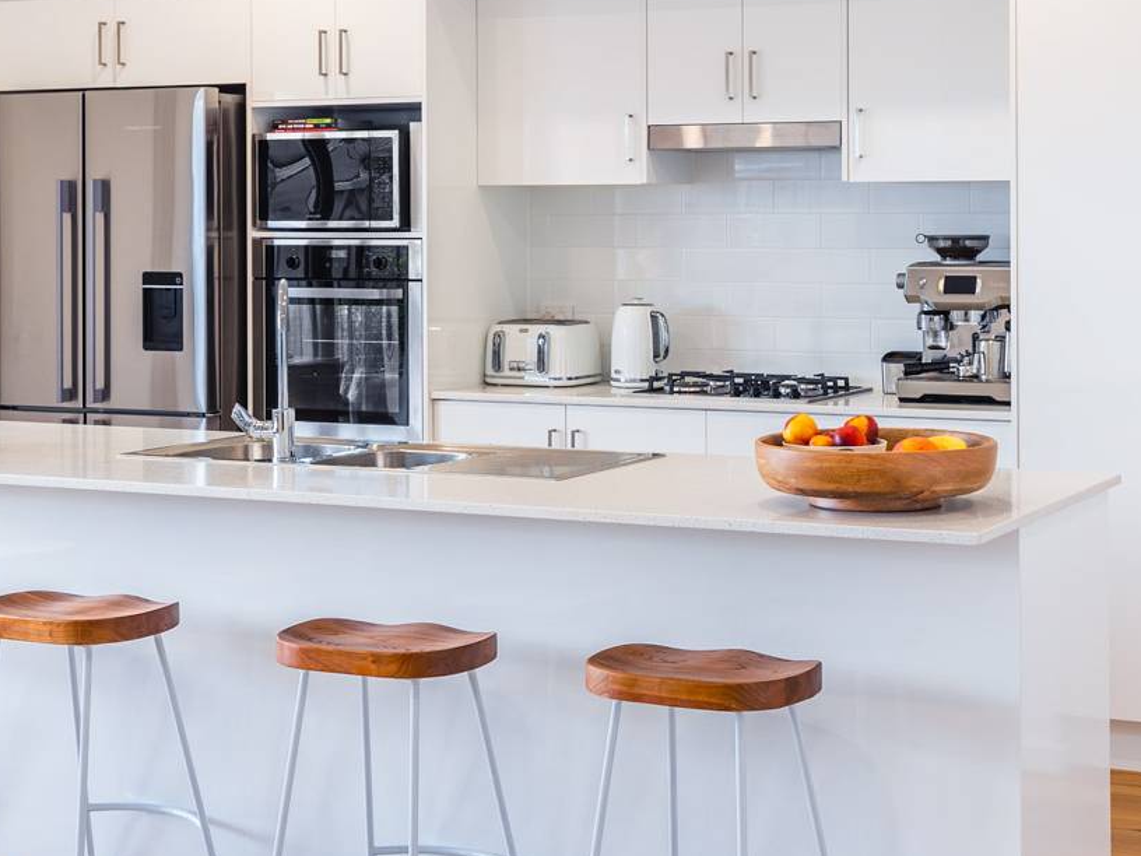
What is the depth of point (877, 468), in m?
3.242
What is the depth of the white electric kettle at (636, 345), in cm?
585.9
